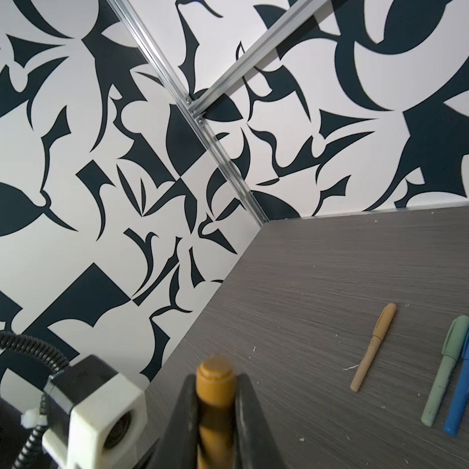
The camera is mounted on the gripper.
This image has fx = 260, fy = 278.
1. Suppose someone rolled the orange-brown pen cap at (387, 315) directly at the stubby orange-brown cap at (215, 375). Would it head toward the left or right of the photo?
left
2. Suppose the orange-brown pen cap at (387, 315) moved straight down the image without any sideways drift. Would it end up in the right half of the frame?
yes
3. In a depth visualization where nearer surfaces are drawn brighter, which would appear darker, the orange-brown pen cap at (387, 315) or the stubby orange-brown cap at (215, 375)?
the orange-brown pen cap
